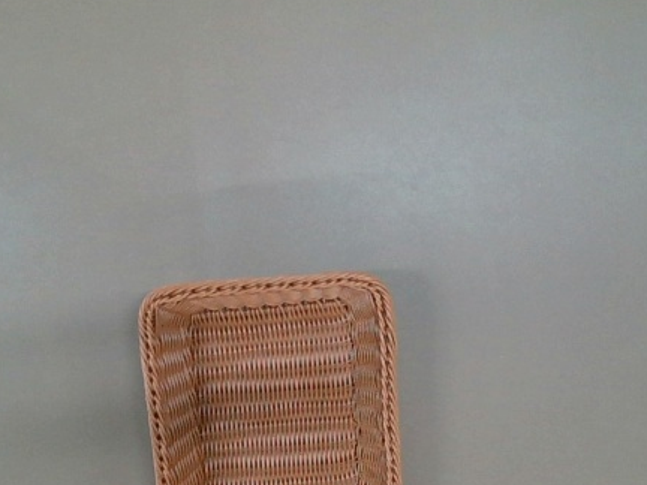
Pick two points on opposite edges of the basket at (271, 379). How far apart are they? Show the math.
Actual span ≈ 24.1 cm
Edges: (154, 450), (397, 433)
Span in pixels = √((397 − 154)² + (450 − 433)²) = 244 px
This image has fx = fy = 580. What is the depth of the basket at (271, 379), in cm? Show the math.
Depth = focal length × actual span ÷ span in pixels = 580 × 24.1 ÷ 244 = 57.3 cm
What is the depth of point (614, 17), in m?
0.568
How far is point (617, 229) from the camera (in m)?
0.599
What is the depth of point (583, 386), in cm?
62.5
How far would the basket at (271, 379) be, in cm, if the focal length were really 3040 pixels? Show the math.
Depth = focal length × actual span ÷ span in pixels = 3040 × 24.1 ÷ 244 = 300.3 cm
